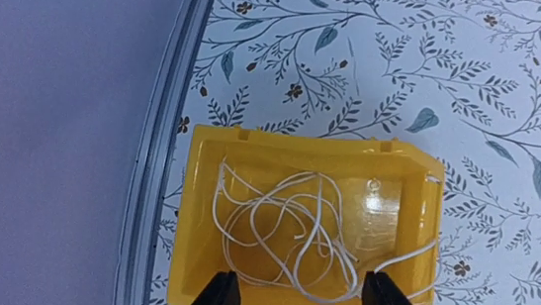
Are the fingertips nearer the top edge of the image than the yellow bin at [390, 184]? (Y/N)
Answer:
N
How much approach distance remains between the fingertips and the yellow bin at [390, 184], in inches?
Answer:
roughly 6.0 inches
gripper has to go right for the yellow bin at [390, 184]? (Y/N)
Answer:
Y
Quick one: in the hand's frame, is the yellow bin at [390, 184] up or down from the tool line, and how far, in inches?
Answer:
down: 3.1 inches
